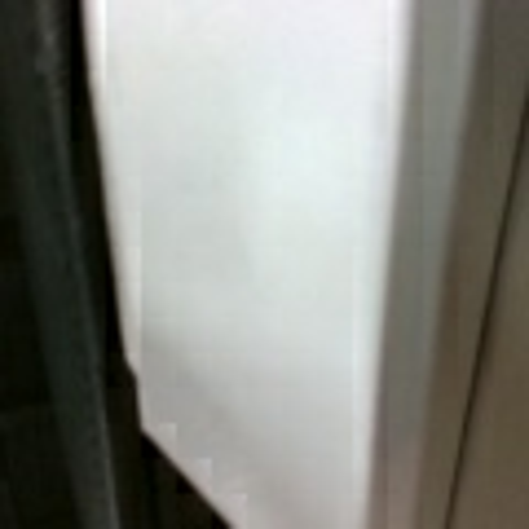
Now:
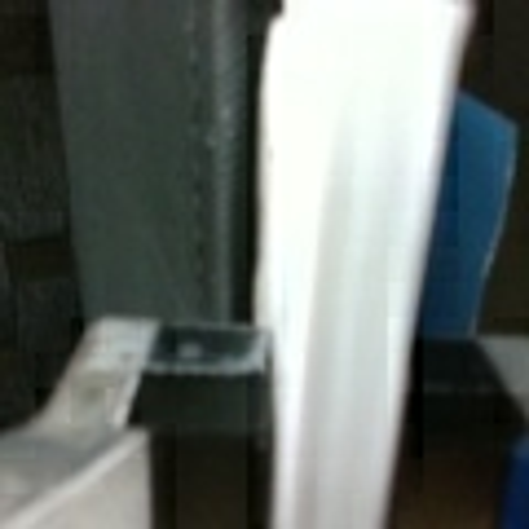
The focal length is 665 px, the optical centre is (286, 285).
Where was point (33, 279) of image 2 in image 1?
out of view
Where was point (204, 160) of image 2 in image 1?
[40, 88]
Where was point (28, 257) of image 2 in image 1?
out of view
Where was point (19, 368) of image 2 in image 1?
out of view
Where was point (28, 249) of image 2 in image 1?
out of view
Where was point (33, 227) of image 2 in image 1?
out of view
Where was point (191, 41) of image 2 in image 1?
out of view
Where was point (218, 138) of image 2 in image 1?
[45, 63]
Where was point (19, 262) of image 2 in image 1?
out of view
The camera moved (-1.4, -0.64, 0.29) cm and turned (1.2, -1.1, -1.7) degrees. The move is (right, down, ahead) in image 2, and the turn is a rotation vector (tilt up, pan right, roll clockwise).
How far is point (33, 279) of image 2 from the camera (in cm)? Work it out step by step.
Same point in image 1: out of view, so can't triangulate
Estimated depth ≈ 40.0 cm
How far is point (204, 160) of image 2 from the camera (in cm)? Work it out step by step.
Same point in image 1: (40, 88)
Lens distortion: small
With the camera's turn undone = (40, 88) rotated by (-1.2, 1.1, 1.7) degrees = (61, 97)
Parallax in x = 61 − 204 = -143 px
Pixels from centre = 61 − 286 = -225 px
Depth = (focal length × move right − pixels from centre × move ahead) ÷ parallax = (665 × (-1.4) − (-225) × 0.29) ÷ (-143) = (-931 − (-65.25)) ÷ (-143) = -865.75 ÷ (-143) = 6.1 cm
